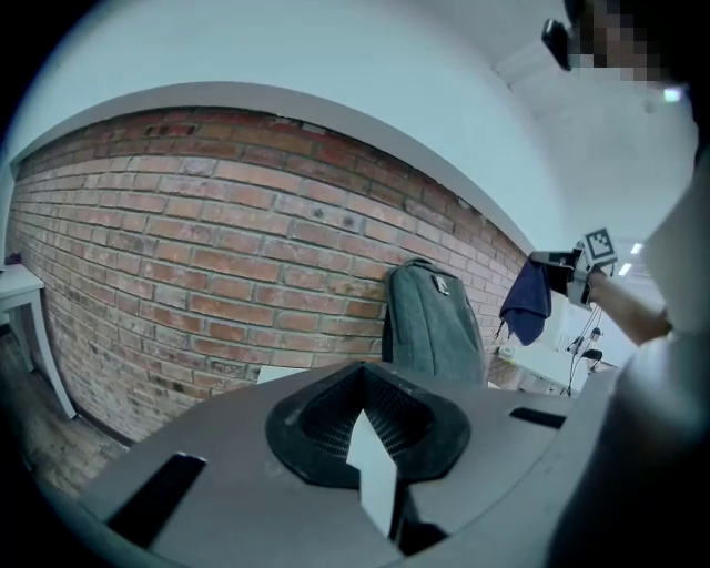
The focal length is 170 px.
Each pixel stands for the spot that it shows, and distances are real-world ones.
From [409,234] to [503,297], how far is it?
759 mm

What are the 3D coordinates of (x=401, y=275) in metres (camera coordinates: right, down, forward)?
(0.112, -0.016, 0.409)

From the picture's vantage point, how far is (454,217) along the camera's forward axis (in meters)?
0.567

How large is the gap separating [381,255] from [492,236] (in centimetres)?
63.6

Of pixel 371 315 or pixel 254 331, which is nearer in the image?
pixel 254 331

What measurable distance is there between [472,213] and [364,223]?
1.675ft

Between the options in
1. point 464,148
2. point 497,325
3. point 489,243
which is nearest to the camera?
point 464,148

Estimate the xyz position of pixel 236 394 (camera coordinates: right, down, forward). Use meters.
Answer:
(-0.057, 0.054, 0.060)

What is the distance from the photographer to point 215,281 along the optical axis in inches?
13.47

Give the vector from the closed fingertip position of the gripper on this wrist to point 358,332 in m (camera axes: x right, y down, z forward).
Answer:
(-0.001, 0.099, 0.379)

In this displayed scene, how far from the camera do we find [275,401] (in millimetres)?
60

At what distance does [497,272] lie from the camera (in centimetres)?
71.9

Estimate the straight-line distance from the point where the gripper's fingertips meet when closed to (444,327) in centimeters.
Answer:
28.9

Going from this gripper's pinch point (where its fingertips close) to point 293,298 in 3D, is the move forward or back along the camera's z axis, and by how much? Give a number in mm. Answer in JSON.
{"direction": "forward", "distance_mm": 304}

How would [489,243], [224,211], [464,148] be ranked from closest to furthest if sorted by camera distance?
[224,211]
[464,148]
[489,243]

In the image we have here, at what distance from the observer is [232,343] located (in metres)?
0.370

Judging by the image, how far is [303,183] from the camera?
15.17 inches

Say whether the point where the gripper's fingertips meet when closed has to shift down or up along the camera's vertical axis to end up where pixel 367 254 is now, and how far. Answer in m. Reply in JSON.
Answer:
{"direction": "up", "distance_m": 0.132}

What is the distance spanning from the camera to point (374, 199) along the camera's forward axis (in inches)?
17.86

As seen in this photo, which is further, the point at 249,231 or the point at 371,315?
the point at 371,315

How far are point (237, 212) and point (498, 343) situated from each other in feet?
4.598

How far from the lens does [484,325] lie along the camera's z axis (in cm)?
73.0

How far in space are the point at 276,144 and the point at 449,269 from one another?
2.278 feet

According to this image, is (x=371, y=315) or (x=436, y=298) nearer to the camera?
(x=436, y=298)

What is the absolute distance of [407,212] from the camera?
49.6 centimetres

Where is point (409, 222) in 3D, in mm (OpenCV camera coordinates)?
(171, -191, 503)

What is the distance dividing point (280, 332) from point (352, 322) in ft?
0.665
